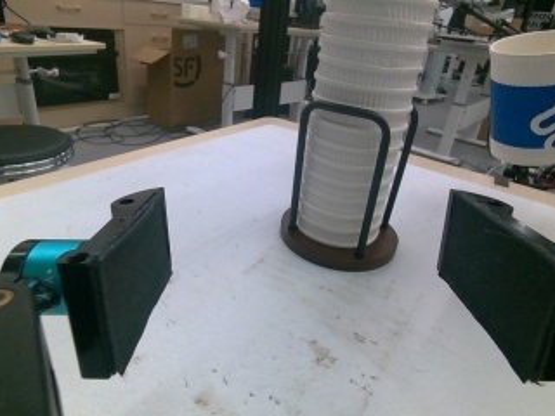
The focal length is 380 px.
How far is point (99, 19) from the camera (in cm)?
239.3
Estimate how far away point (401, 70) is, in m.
0.257
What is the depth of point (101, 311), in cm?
6.9
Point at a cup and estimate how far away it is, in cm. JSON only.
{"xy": [547, 65], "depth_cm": 26.5}
